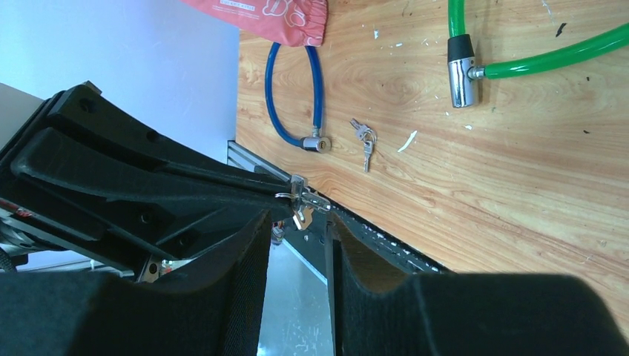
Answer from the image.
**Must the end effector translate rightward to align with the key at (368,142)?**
Yep.

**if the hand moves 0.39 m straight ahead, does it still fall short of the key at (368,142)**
Nope.

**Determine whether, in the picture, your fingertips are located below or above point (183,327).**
Above.

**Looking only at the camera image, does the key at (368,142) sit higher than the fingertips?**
Yep.

